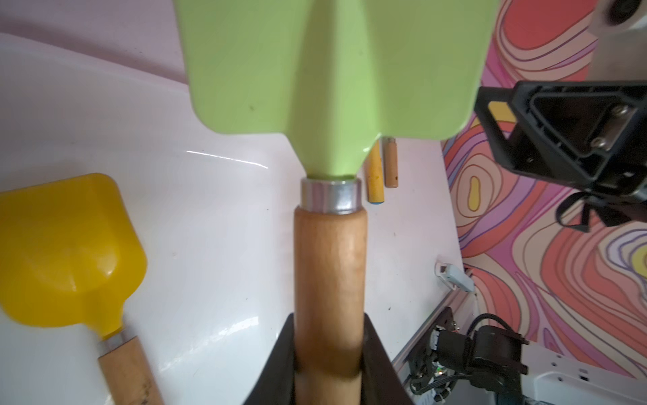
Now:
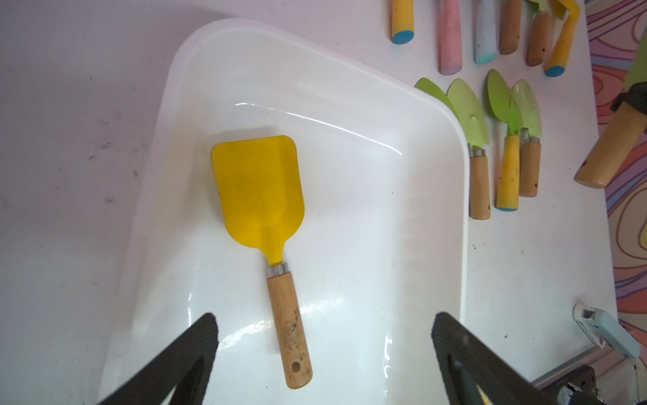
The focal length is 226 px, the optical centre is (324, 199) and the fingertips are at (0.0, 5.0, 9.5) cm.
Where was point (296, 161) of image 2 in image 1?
[121, 203]
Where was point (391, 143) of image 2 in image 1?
[253, 159]
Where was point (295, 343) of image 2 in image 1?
out of view
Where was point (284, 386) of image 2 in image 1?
out of view
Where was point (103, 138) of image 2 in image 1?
out of view
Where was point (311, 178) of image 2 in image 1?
[157, 213]
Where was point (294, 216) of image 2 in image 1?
[133, 268]
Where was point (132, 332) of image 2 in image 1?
out of view
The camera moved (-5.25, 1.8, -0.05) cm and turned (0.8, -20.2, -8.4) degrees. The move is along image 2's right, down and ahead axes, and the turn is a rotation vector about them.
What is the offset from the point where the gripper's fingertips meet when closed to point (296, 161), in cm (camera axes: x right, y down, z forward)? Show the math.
In image 1: (121, 203)
Lens distortion: small
Corrected for the turn = (121, 203) rotated by (-0.8, 20.2, 8.4) degrees = (235, 186)
Parallax in x = 235 - 296 = -61 px
Pixels from centre = 235 - 324 = -89 px
Depth = (focal length · move right - pixels from centre · move ahead) / parallax = (226 · (-5.25) - (-89) · (-0.05)) / (-61) = (-1186.5 - 4.45) / (-61) = -1190.95 / (-61) = 19.5 cm
Right of the camera ≈ -2.4 cm
Down from the camera ≈ -3.1 cm
From the fingertips = (right, down, depth) - fingertips = (-2.4, -3.1, 19.5) - (0.0, 5.0, 9.5) = (-2.4, -8.1, 10.0) cm
Between the fingers? no
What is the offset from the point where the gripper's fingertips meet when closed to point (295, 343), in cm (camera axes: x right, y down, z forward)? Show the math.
In image 1: out of view, so can't triangulate
Depth ≈ 17.8 cm
Right of the camera ≈ -2.3 cm
Down from the camera ≈ 10.6 cm
From the fingertips = (right, down, depth) - fingertips = (-2.3, 10.6, 17.8) - (0.0, 5.0, 9.5) = (-2.3, 5.6, 8.3) cm
Between the fingers? no
